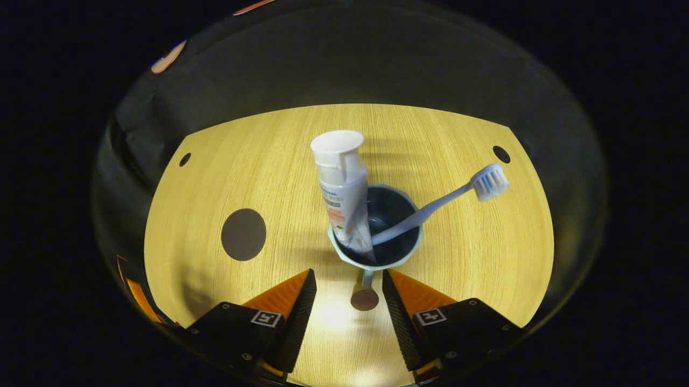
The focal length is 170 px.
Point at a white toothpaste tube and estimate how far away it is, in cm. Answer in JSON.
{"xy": [343, 171], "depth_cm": 8.7}
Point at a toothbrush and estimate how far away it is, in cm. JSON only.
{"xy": [489, 181], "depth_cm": 7.2}
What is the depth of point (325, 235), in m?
0.222
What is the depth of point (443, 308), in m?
0.066
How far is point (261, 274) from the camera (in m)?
0.201
